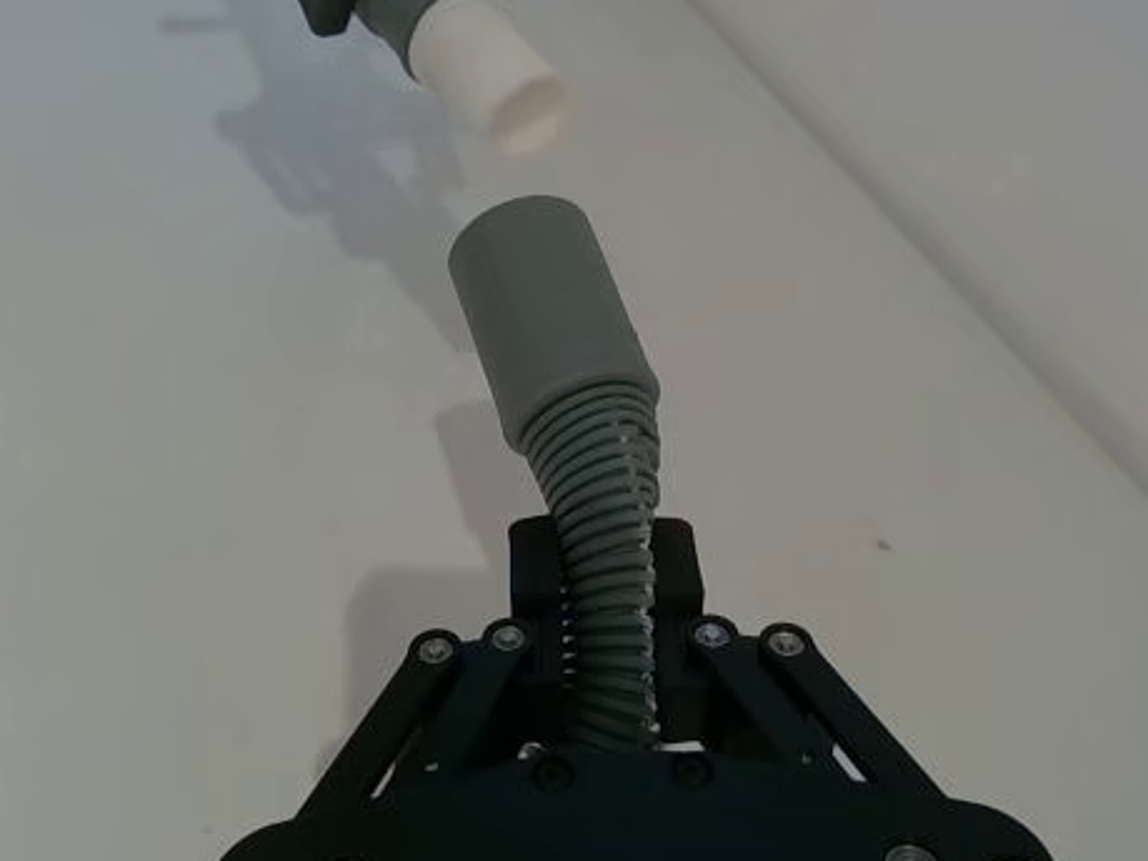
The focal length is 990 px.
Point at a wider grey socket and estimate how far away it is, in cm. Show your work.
Location: (546, 321)
Edge pixels: (477, 340), (619, 290)
Apparent size = sqrt((619 - 477)^2 + (340 - 290)^2) = 151 px
Real size: about 2.7 cm
Distance = focal length * real size / apparent size = 990 * 2.7 / 151 = 17.7 cm
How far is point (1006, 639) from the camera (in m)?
0.366
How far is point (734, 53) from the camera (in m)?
0.611
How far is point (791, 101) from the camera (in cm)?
57.7
